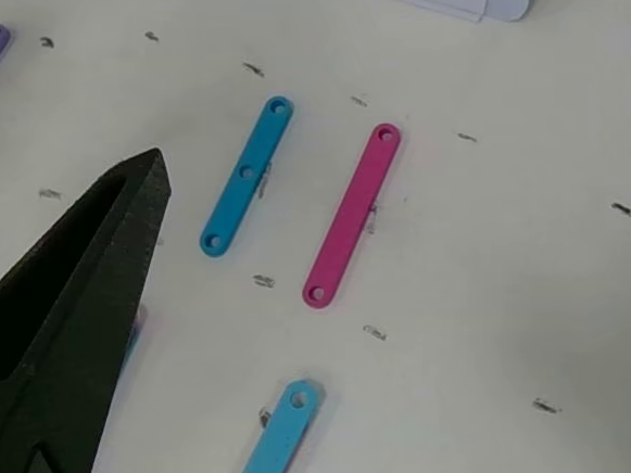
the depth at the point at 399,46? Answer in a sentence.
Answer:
The distance from the camera to the point at 399,46 comes out to 486 mm.
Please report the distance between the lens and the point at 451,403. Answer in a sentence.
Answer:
The range from the camera to the point at 451,403 is 396 mm.
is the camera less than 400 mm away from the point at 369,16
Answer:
No
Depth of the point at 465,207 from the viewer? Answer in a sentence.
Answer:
The point at 465,207 appears at a camera distance of 434 mm.
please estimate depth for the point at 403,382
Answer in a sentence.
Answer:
The point at 403,382 has a depth from the camera of 405 mm.
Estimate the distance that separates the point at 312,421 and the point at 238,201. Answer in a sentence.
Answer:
Measured point to point, the point at 312,421 and the point at 238,201 are 146 mm apart.
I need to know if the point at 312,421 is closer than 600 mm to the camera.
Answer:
Yes
